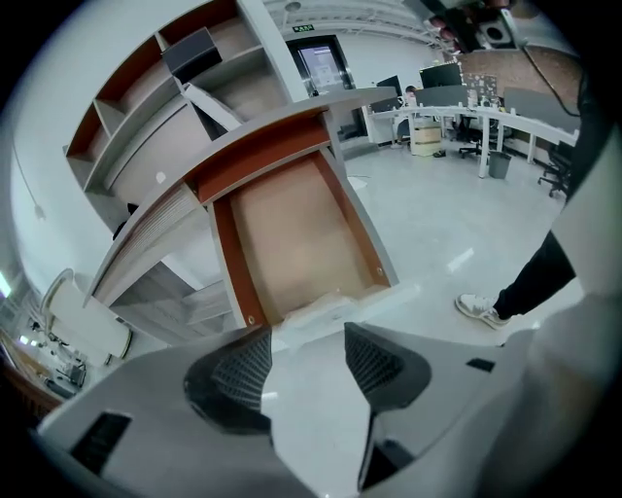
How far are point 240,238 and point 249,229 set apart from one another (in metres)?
0.023

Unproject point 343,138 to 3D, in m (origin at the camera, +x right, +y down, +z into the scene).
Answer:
(0.665, -2.251, 2.494)

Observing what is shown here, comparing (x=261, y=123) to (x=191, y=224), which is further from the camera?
(x=191, y=224)

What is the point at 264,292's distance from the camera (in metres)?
0.224

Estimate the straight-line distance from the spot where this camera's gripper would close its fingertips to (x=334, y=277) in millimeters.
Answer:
108

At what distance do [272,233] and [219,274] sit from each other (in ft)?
2.188

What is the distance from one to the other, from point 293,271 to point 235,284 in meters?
0.086

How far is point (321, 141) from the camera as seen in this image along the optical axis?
17.1 cm

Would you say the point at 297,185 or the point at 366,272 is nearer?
the point at 366,272

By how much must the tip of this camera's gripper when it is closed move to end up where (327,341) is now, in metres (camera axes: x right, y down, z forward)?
(0.059, 0.316, 0.423)

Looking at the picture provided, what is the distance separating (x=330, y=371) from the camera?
44.5cm

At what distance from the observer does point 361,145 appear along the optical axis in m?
2.928

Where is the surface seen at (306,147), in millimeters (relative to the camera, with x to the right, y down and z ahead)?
(-5, -138, 172)

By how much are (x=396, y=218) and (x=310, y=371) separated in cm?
101.7

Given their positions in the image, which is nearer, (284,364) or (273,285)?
(273,285)

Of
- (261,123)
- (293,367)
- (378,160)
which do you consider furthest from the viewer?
(378,160)

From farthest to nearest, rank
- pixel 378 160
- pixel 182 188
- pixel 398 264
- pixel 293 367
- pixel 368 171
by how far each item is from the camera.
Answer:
1. pixel 378 160
2. pixel 368 171
3. pixel 398 264
4. pixel 293 367
5. pixel 182 188

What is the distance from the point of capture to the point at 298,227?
22.9 centimetres

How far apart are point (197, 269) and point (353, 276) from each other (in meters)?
0.781

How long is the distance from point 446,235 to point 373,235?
2.971 ft

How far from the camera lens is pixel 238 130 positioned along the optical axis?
0.369ft

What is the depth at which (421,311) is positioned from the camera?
0.489 meters

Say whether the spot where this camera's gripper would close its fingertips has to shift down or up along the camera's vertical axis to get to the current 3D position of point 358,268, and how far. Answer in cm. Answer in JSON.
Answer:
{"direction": "up", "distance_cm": 2.6}

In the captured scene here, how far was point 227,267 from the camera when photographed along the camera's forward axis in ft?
0.580

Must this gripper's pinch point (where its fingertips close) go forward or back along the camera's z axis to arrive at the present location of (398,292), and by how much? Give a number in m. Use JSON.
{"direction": "forward", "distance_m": 0.020}

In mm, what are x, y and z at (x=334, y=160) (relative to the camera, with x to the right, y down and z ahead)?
(33, -120, 178)

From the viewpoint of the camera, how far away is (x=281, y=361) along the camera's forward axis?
524 millimetres
